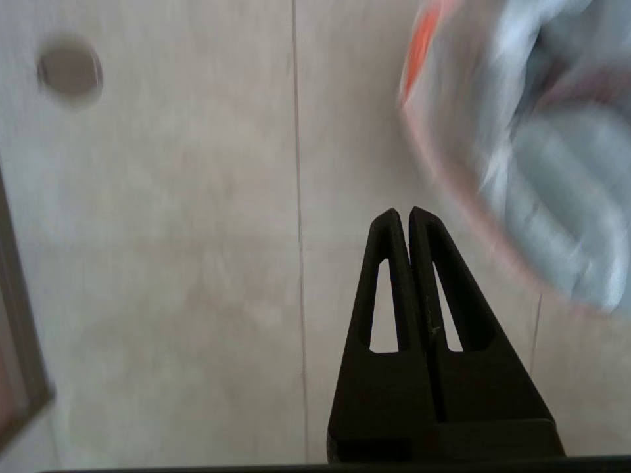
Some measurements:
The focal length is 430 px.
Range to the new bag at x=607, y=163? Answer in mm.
274 millimeters.
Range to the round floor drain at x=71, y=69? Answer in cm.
Estimated at 42.6 centimeters.
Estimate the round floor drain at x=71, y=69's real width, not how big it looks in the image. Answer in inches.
Roughly 2.4 inches.
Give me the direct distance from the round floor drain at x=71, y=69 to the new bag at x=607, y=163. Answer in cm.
Estimated: 49.5 centimeters.
